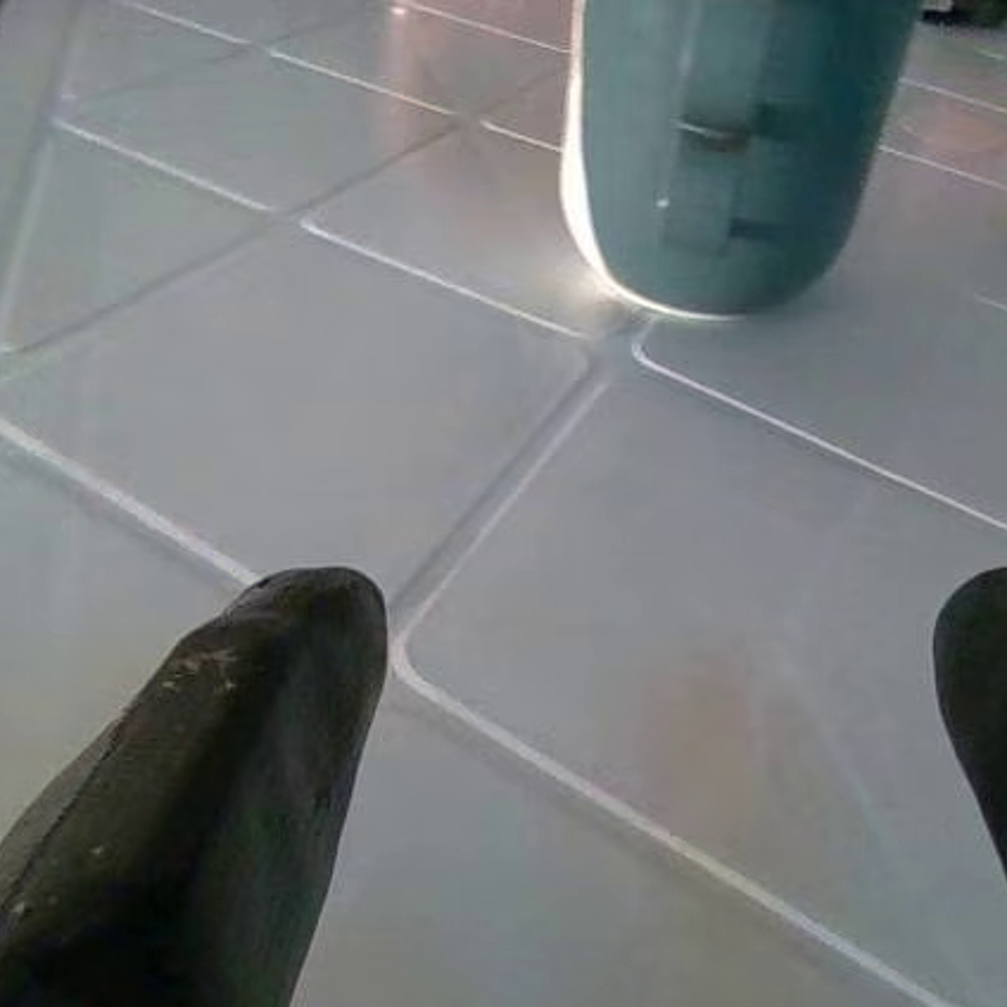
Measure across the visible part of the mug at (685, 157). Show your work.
Real size ≈ 7.1 cm
Edges: (564, 157), (872, 157)
Size in the image = 872 - 564 = 308 px
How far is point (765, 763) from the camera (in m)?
0.140
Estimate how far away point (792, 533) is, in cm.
18.1
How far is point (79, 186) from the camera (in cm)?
26.1
